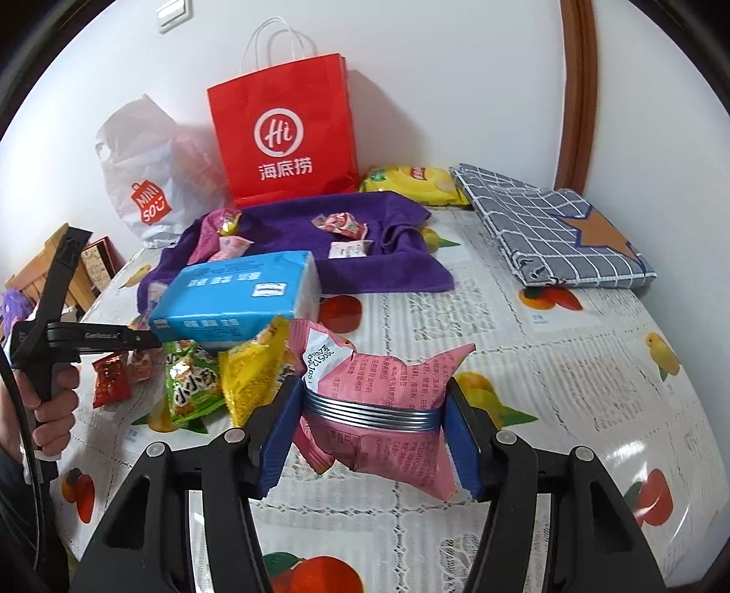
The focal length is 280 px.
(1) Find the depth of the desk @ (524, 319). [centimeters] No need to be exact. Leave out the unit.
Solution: 24
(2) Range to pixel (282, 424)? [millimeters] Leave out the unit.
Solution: 84
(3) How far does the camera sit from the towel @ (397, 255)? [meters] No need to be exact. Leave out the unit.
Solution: 0.27
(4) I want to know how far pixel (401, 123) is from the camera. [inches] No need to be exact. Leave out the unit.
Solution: 18
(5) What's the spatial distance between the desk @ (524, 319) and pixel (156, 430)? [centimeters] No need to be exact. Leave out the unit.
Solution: 35
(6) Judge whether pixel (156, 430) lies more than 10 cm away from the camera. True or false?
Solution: True.
